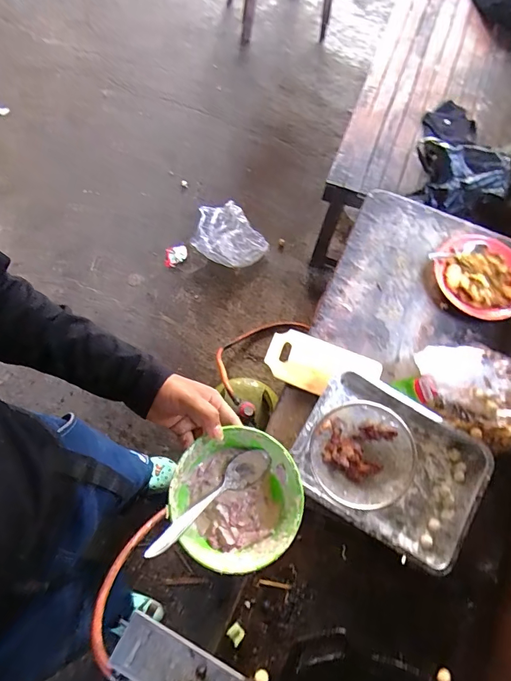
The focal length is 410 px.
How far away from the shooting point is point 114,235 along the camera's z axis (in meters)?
1.64

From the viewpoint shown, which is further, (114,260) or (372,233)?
(114,260)

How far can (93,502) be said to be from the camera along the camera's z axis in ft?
2.05

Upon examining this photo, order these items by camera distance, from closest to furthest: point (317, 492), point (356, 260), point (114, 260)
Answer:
point (317, 492) → point (356, 260) → point (114, 260)

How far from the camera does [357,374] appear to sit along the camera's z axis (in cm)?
82.0

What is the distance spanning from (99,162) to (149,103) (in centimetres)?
34.4

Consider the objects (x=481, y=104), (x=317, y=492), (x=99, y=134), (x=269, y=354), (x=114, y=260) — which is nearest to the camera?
(x=317, y=492)

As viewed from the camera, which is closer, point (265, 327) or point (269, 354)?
point (269, 354)

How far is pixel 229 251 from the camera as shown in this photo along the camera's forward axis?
5.062 feet

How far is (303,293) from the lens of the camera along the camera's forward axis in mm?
1568

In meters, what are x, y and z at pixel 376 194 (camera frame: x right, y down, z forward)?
(0.307, -0.373, 1.048)

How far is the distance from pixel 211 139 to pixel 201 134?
0.05 m

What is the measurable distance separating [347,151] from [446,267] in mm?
557

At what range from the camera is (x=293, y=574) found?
2.450ft

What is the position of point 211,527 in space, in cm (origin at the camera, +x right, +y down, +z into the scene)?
(-4.9, 21.2, 46.5)

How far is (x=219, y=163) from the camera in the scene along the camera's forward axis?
1723mm

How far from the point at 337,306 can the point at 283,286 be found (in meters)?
0.68

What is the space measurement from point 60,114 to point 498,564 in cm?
211.1

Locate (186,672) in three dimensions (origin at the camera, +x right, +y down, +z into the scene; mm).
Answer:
(-107, 515, 637)

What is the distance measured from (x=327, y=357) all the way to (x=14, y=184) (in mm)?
1541

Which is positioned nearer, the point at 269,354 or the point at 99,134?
the point at 269,354

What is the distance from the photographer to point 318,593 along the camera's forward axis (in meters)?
0.75

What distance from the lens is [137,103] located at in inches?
70.05
